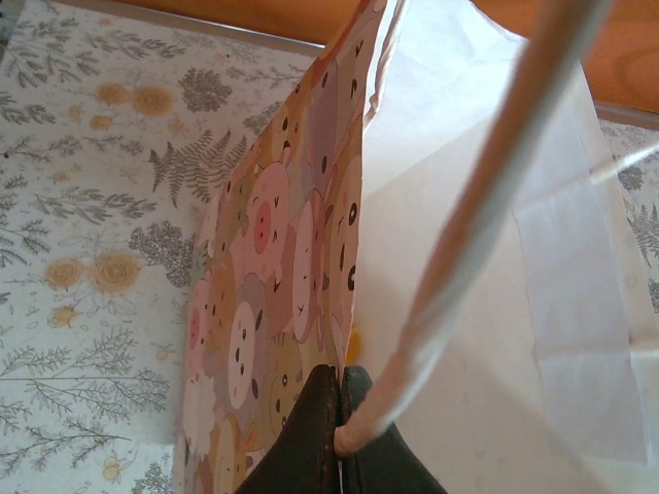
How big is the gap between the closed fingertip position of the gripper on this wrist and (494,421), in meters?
0.18

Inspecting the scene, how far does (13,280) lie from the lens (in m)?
0.34

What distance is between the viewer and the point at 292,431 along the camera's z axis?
64 millimetres

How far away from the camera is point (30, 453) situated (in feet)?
1.00

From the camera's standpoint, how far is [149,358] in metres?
0.35

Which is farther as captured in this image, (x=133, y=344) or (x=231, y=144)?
(x=231, y=144)

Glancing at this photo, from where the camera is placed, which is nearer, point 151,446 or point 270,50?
point 151,446

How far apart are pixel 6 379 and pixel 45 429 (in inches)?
2.02

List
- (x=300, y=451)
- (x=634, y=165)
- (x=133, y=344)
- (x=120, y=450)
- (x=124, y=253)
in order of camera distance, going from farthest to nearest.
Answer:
(x=634, y=165)
(x=124, y=253)
(x=133, y=344)
(x=120, y=450)
(x=300, y=451)

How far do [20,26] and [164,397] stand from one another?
41.8 cm

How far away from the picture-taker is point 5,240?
1.147 feet

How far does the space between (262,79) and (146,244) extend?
242 millimetres

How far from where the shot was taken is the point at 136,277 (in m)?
0.37

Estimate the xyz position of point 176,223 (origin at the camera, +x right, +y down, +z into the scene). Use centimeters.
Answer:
(-15.1, -2.2, 39.5)

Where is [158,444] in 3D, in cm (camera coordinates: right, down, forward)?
(-14.1, 16.3, 32.7)

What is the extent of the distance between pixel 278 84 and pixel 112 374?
0.36m

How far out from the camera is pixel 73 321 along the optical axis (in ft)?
1.12

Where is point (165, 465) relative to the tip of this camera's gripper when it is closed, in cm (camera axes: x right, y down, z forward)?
(-13.6, 14.6, 22.8)

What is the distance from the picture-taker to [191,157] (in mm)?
423

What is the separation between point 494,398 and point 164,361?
0.880 ft

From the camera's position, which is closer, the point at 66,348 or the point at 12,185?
the point at 66,348

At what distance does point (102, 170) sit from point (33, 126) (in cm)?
8.0

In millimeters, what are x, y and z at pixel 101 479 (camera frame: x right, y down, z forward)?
(-178, 182, 310)

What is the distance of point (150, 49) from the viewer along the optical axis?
1.498ft

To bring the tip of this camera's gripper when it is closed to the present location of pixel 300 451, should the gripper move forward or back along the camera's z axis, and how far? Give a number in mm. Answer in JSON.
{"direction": "back", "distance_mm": 38}

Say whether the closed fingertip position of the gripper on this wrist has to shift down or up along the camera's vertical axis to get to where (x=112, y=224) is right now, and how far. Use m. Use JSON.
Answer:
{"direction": "up", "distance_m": 0.053}

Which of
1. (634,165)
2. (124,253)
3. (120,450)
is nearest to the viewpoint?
(120,450)
